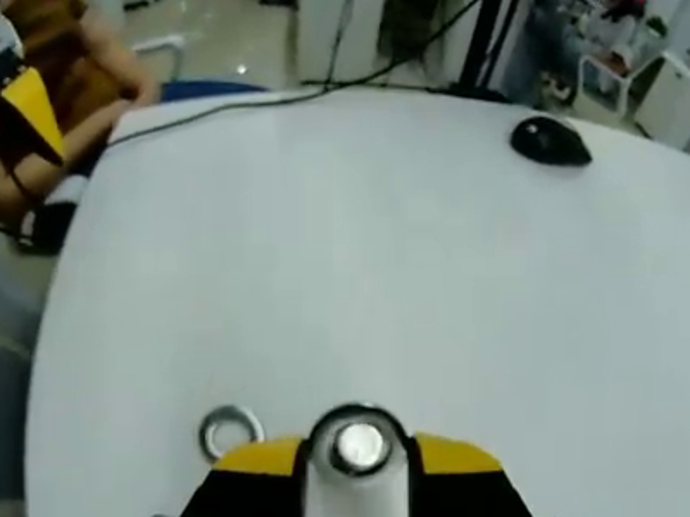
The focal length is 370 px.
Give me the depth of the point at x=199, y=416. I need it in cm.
17.5 centimeters

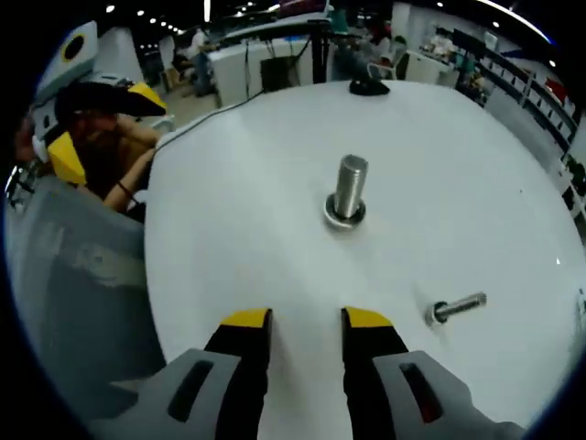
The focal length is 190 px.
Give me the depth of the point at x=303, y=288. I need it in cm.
14.2 centimeters

